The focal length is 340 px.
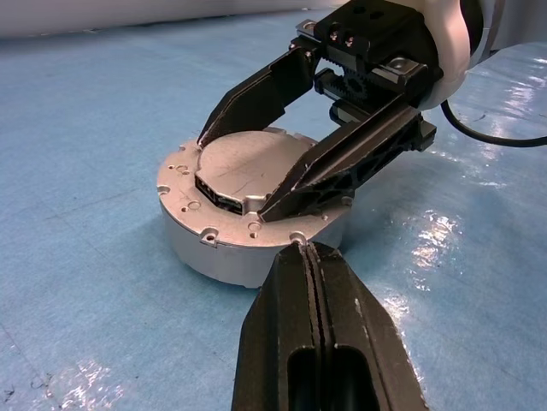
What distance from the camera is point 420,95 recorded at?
0.145 meters

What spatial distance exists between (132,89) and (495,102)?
388 mm

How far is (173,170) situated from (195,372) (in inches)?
3.46

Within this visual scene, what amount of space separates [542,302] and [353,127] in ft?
0.440

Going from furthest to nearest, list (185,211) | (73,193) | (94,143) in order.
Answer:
(94,143), (73,193), (185,211)

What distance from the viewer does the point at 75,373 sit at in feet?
0.392

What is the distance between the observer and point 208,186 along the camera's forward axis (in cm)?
14.2

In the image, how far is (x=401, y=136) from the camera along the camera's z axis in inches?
5.44

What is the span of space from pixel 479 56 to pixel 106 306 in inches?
8.15

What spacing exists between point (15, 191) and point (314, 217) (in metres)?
0.175

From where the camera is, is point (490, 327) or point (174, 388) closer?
point (174, 388)

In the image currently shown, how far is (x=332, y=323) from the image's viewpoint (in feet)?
0.210

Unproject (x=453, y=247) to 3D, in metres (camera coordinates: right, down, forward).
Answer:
(0.103, 0.022, 0.191)

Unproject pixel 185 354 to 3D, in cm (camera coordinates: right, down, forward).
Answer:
(-3.4, 5.6, 12.9)

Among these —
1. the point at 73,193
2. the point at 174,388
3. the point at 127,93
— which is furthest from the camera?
the point at 127,93

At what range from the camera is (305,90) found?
17.9cm

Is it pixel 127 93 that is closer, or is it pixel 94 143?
pixel 94 143

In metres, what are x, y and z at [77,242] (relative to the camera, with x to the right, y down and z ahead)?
(-0.097, 0.017, 0.166)

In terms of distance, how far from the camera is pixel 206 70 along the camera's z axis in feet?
1.243

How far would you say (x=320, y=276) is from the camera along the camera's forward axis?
3.05 inches

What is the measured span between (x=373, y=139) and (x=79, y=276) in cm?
14.1

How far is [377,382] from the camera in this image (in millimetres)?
54
